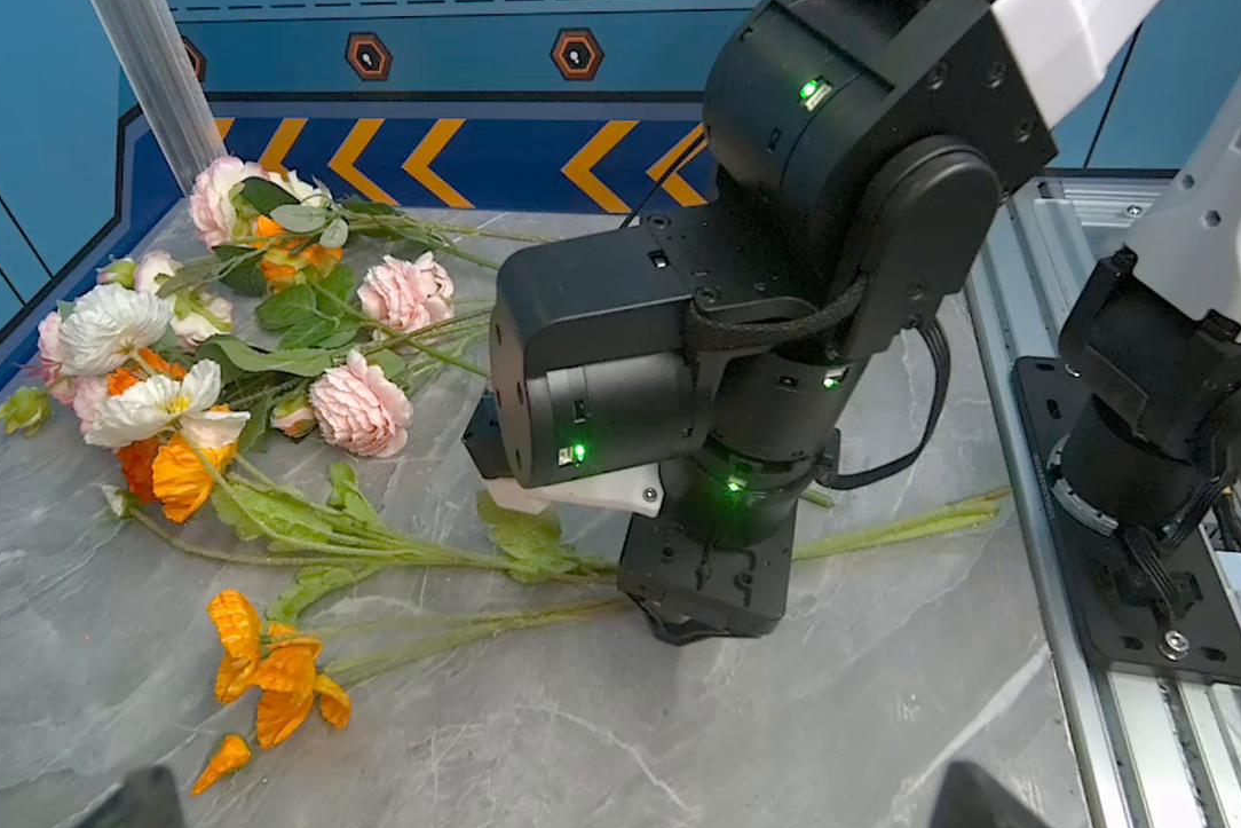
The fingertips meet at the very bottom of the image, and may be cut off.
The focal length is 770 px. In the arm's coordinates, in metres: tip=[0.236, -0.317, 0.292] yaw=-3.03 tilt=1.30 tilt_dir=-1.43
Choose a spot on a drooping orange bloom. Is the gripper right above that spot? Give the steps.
Drooping orange bloom: at (179, 475)
Where the gripper would land: below the image
Offset right in the image ≈ -0.231 m
Offset up in the image ≈ 0.244 m
Image right, in the arm's axes = (cos(yaw), sin(yaw)) = (cos(-3.03), sin(-3.03)) = (-0.994, -0.111)
Image up, in the arm's axes = (-sin(yaw), cos(yaw)) = (0.111, -0.994)
Move = offset right * image right + offset up * image up = -0.231 * (-0.994, -0.111) + 0.244 * (0.111, -0.994) = (0.257, -0.217) m
Target = tip + move = (0.236, -0.317) + (0.257, -0.217) = (0.493, -0.534) m
Distance to move = sqrt(0.257^2 + (-0.217)^2) = 0.336 m
Lined up (within 0.02 m)? 0.336 >= 0.02, so no
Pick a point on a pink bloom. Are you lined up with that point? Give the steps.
Pink bloom: at (362, 408)
Where the gripper would land: below the image
Offset right in the image ≈ -0.147 m
Offset up in the image ≈ 0.310 m
Image right, in the arm's axes = (cos(yaw), sin(yaw)) = (cos(-3.03), sin(-3.03)) = (-0.994, -0.111)
Image up, in the arm's axes = (-sin(yaw), cos(yaw)) = (0.111, -0.994)
Move = offset right * image right + offset up * image up = -0.147 * (-0.994, -0.111) + 0.310 * (0.111, -0.994) = (0.181, -0.292) m
Target = tip + move = (0.236, -0.317) + (0.181, -0.292) = (0.417, -0.609) m
Distance to move = sqrt(0.181^2 + (-0.292)^2) = 0.344 m
Lined up (within 0.02 m)? 0.344 >= 0.02, so no
